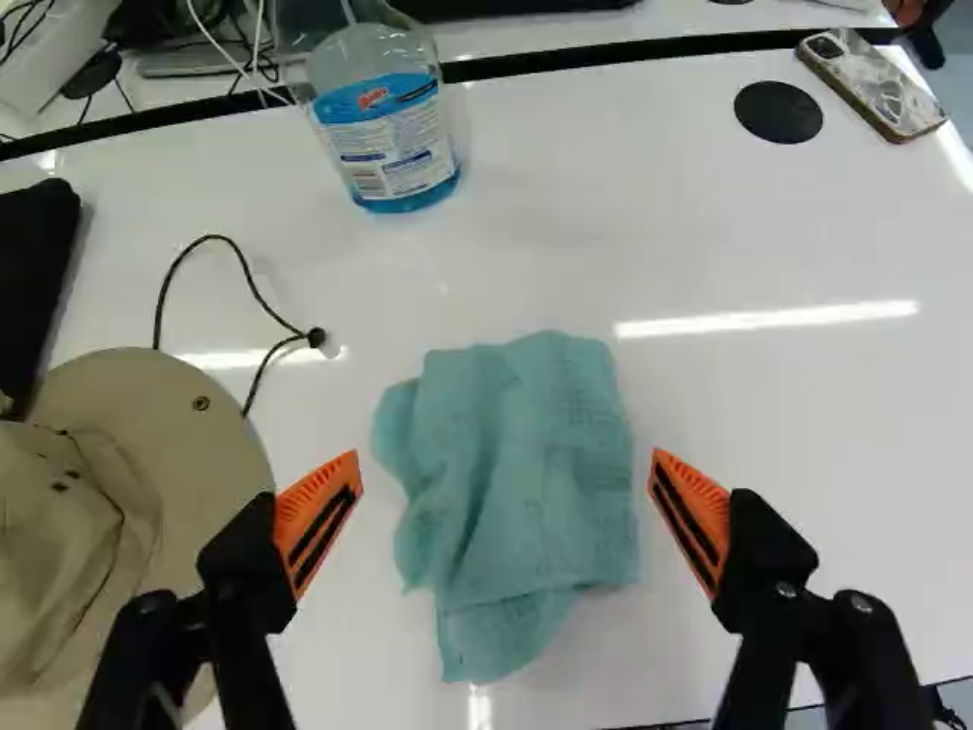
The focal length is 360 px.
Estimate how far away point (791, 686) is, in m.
0.08
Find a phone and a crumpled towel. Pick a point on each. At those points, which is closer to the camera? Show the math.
Phone: at (870, 82), depth ≈ 36.6 cm
Crumpled towel: at (525, 493), depth ≈ 23.0 cm
Compare the depths: 23.0 < 36.6
Closer to the camera: crumpled towel
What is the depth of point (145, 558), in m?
0.25
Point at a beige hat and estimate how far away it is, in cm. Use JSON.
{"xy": [145, 463], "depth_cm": 28.6}
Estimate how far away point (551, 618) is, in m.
0.21
